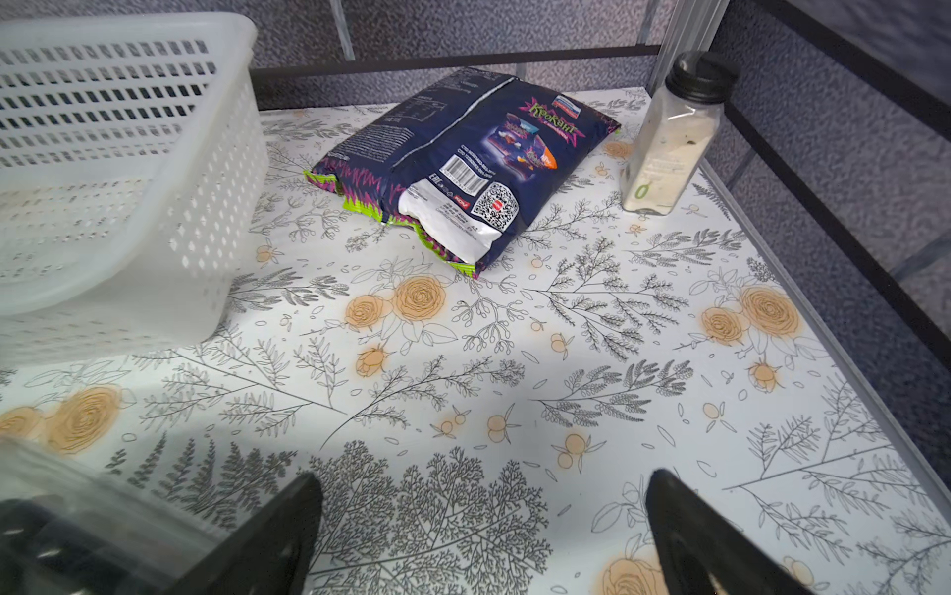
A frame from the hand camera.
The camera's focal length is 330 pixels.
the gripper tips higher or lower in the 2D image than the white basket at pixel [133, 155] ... Lower
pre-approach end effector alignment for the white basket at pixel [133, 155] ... Left: 33.9 centimetres and up: 6.0 centimetres
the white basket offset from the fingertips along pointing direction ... 28.2 centimetres
